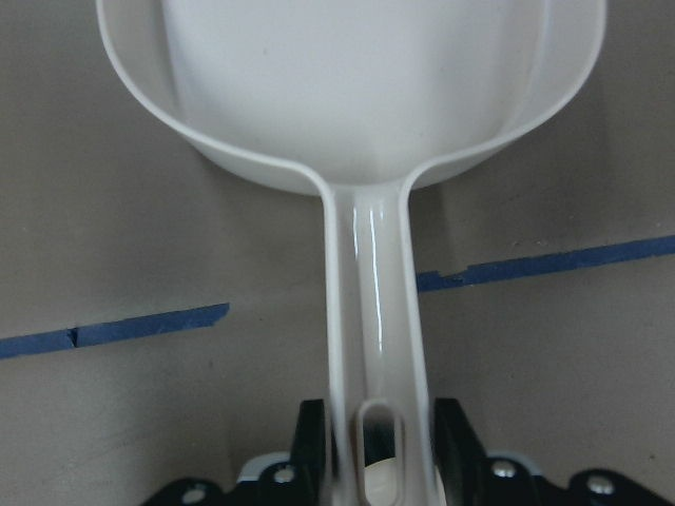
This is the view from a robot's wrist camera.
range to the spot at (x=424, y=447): 15.3 cm
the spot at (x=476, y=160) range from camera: 22.7 cm
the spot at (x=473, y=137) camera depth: 25.9 cm
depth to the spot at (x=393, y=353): 17.1 cm
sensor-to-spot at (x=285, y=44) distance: 25.9 cm
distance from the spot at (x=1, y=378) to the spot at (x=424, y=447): 21.5 cm
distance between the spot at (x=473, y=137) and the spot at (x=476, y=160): 3.8 cm
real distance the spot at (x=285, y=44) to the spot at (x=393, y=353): 17.7 cm
